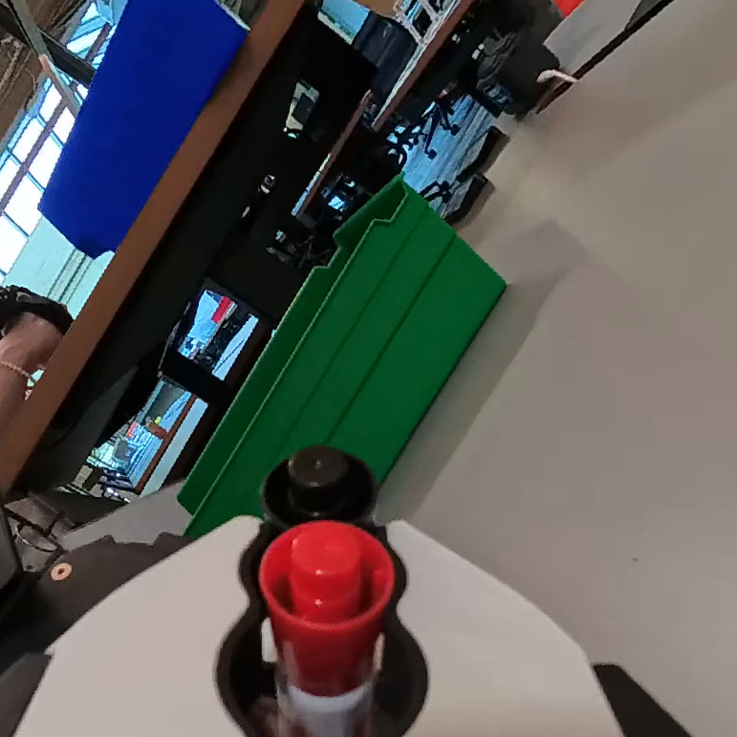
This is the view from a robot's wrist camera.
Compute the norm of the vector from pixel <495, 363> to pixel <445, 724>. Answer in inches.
17 in

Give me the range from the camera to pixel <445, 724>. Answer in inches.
3 in

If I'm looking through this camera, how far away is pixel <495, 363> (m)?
0.50 m

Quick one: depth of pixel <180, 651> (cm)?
9 cm

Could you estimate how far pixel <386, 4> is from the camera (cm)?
296 cm

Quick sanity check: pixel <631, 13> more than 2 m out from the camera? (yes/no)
no

